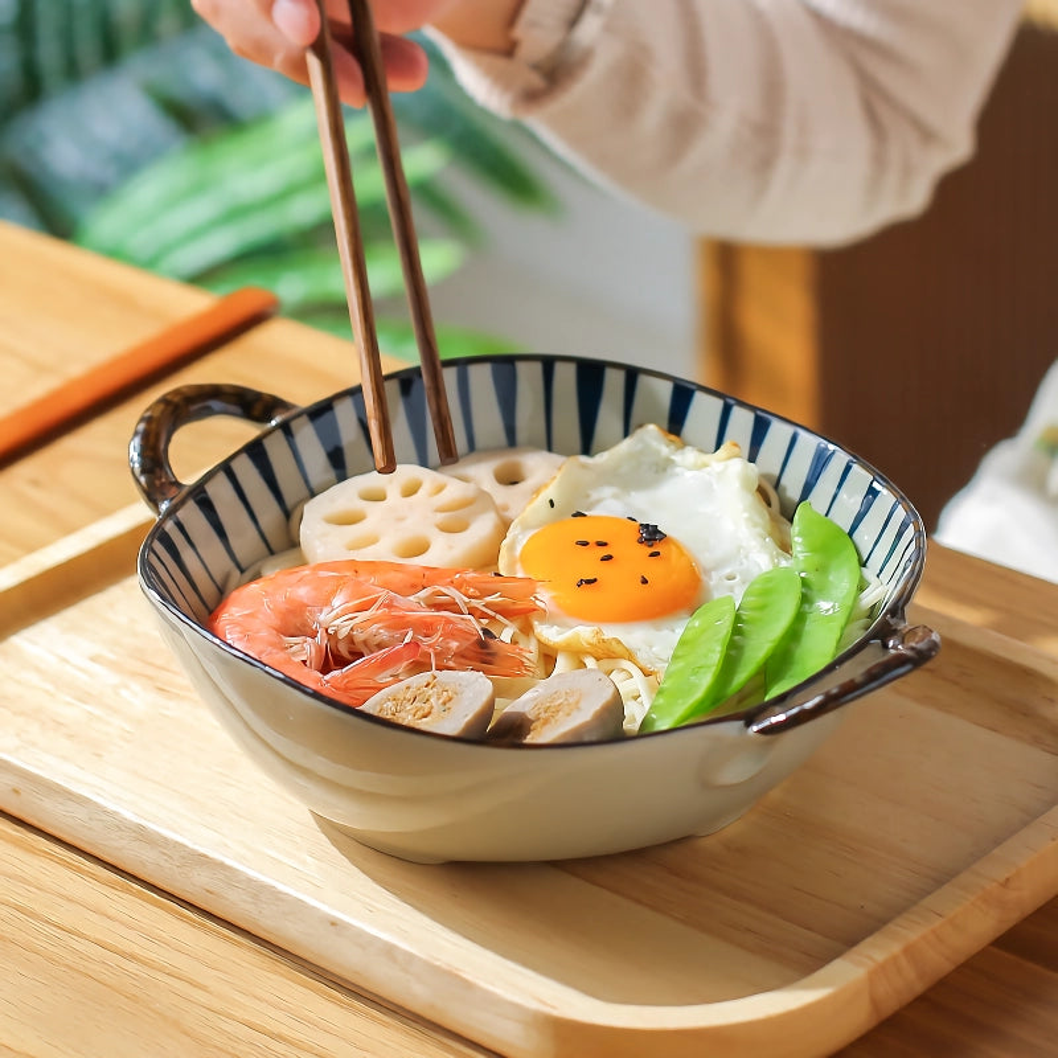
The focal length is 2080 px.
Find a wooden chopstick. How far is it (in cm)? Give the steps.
Pixel: (349, 242)
Opposite edges: (318, 0), (385, 472)
Size in pixels = √((385 - 318)² + (472 - 0)²) = 477 px
Physical size ≈ 13.6 cm
Depth = focal length × physical size / size in pixels = 2080 × 13.6 / 477 = 59.3 cm
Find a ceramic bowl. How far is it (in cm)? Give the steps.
Pixel: (467, 773)
Opposite edges: (143, 574), (923, 660)
Size in pixels = √((923 - 143)² + (660 - 574)²) = 785 px
Physical size ≈ 20.0 cm
Depth = focal length × physical size / size in pixels = 2080 × 20.0 / 785 = 53.0 cm
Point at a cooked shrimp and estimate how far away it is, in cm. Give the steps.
Pixel: (376, 623)
Opposite edges: (209, 626), (537, 607)
Size in pixels = √((537 - 209)² + (626 - 607)²) = 329 px
Physical size ≈ 9.1 cm
Depth = focal length × physical size / size in pixels = 2080 × 9.1 / 329 = 57.5 cm
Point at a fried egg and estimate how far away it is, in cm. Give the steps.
Pixel: (640, 545)
Opposite edges: (542, 587), (757, 492)
Size in pixels = √((757 - 542)² + (587 - 492)²) = 235 px
Physical size ≈ 7.0 cm
Depth = focal length × physical size / size in pixels = 2080 × 7.0 / 235 = 62.0 cm
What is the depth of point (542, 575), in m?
0.608
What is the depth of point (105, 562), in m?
0.686
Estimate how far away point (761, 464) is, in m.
0.632
